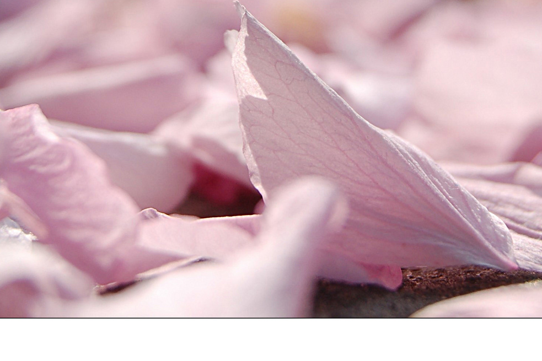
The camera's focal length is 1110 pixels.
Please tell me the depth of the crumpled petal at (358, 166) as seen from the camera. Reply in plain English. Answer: Close to 61mm.
